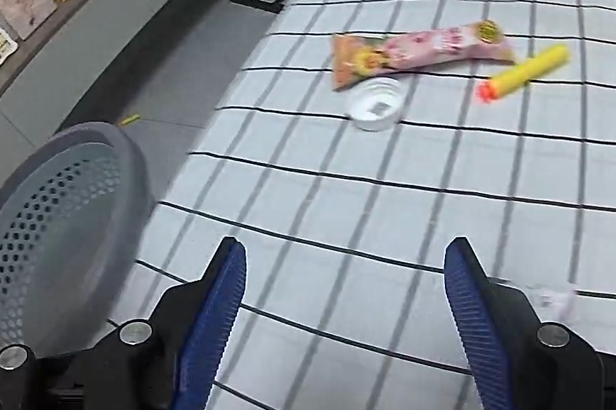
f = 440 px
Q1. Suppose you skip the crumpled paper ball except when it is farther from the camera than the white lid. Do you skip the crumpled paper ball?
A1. Yes

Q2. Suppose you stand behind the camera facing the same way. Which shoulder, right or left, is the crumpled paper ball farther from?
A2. Left

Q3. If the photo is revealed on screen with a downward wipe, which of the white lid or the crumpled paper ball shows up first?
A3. The white lid

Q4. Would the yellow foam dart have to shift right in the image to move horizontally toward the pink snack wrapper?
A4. No

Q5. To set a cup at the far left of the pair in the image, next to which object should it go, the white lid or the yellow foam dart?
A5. The white lid

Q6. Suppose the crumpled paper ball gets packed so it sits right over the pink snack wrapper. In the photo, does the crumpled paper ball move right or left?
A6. Left

